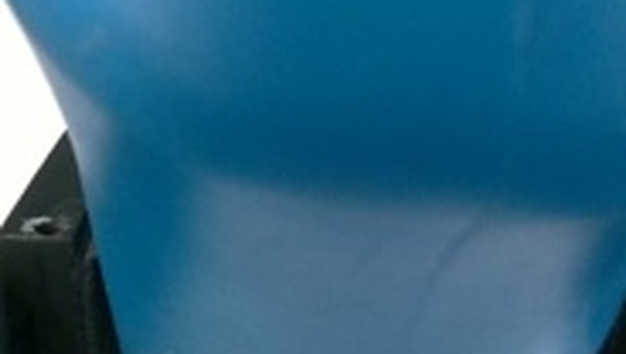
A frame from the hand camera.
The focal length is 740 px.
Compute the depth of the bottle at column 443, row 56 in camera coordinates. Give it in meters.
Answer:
Looks like 0.038 m.
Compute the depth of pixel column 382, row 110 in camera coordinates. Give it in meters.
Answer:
Looks like 0.040 m.
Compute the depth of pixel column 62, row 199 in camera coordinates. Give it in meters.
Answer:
Looks like 0.080 m.
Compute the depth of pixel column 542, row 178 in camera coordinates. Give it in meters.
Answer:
Looks like 0.042 m.
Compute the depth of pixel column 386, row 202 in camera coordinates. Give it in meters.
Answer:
Looks like 0.043 m.
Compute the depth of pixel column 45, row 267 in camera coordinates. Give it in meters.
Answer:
Looks like 0.072 m.
